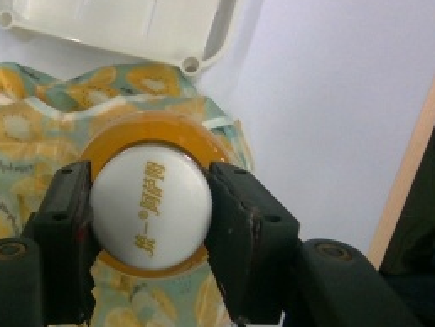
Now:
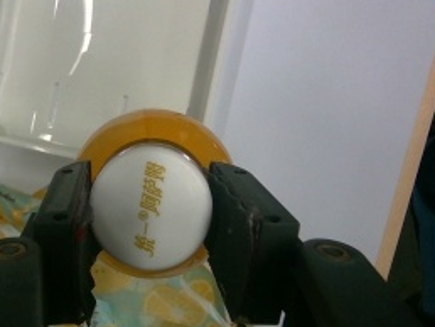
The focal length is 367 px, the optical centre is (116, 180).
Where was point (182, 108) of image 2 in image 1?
[212, 12]
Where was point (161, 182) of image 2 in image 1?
moved
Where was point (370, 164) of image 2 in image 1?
[398, 76]
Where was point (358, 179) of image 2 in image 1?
[385, 91]
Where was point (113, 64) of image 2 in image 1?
out of view
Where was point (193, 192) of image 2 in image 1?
moved
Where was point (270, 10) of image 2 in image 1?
out of view
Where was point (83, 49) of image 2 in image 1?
out of view
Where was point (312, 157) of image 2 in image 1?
[339, 67]
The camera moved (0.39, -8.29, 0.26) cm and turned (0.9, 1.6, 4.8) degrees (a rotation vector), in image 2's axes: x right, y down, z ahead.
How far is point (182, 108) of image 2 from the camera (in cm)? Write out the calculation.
In image 1: (212, 12)
Lens distortion: small
Without the rotation = (212, 12) rotated by (-0.9, -1.6, -4.8) degrees = (187, 13)
Shift in y = 13 − 108 = -95 px
Pixels from centre = 13 − 180 = -167 px
Depth = (focal length × move down − pixels from centre × move ahead) ÷ shift = (367 × (-8.29) − (-167) × 0.26) ÷ (-95) = (-3042.43 − (-43.42)) ÷ (-95) = -2999.01 ÷ (-95) = 31.6 cm
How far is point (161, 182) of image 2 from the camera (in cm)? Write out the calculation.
In image 1: it moved, so can't triangulate
Estimated depth ≈ 9.4 cm
